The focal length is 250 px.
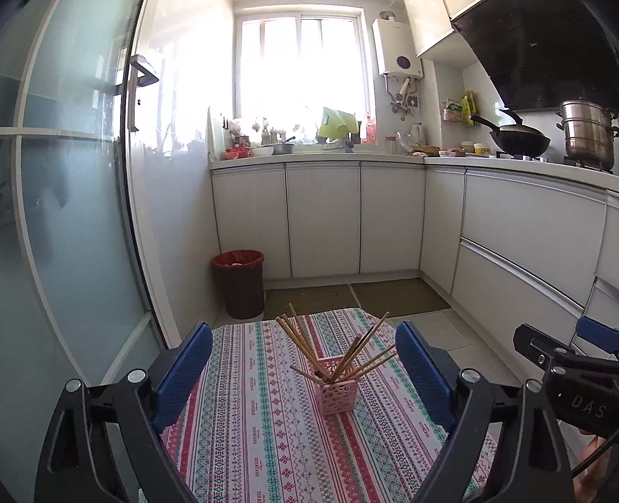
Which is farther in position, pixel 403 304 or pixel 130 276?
pixel 403 304

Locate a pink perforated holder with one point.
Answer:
[338, 389]

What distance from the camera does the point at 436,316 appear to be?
114.3 centimetres

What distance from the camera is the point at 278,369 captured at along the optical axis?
1.808 ft

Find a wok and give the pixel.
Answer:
(518, 139)

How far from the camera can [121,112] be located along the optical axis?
1.061ft

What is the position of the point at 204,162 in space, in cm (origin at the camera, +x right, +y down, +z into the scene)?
(-52.5, -44.9, 113.5)

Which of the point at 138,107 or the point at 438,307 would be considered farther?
the point at 438,307

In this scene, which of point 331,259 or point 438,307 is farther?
point 331,259

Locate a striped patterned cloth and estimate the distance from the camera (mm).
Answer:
(264,448), 344 mm

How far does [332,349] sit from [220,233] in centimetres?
98.7

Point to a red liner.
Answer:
(241,256)

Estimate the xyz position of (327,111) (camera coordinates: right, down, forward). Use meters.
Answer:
(0.122, -0.911, 1.456)

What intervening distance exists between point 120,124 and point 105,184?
128 mm

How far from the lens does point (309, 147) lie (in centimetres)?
175.7

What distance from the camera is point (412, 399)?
17.02 inches

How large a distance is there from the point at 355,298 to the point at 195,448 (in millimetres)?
1160

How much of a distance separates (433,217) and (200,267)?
123.5cm

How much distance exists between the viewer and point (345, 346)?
62.7cm

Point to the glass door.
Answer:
(59, 235)

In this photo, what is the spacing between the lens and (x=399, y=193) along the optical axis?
134.8 cm

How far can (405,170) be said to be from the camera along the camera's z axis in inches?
51.49
